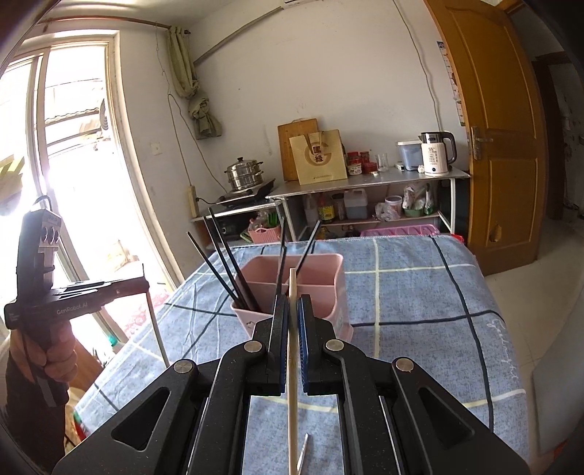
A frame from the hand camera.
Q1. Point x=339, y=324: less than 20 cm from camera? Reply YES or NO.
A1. NO

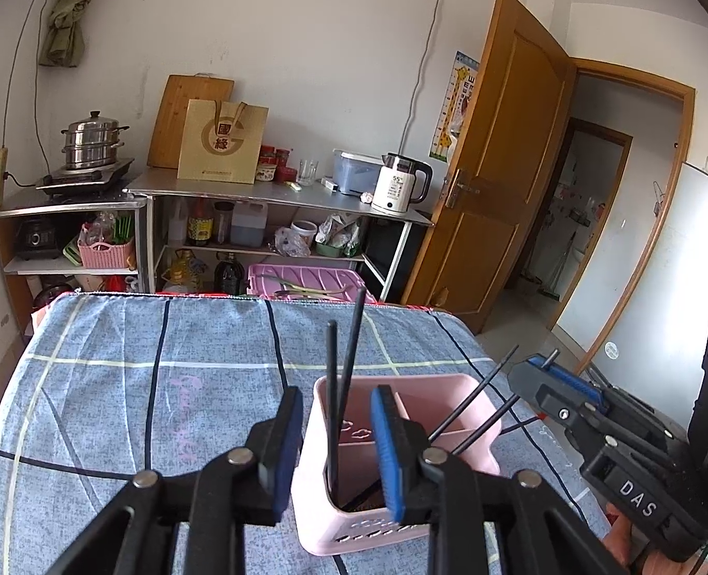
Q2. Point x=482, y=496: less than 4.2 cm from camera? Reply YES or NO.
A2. NO

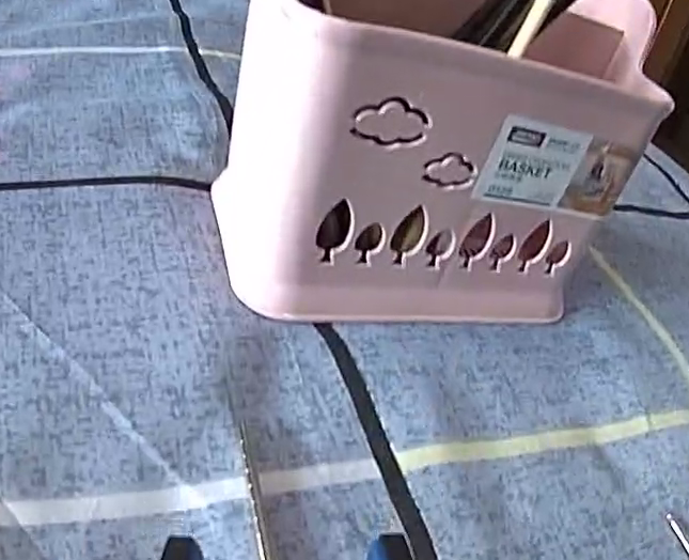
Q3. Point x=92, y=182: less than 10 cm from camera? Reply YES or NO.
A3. NO

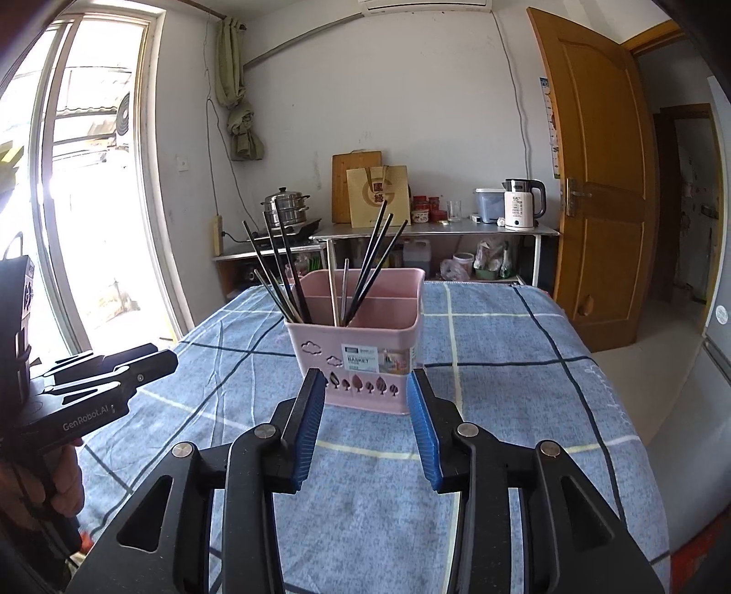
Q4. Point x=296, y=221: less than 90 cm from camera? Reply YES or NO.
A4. NO

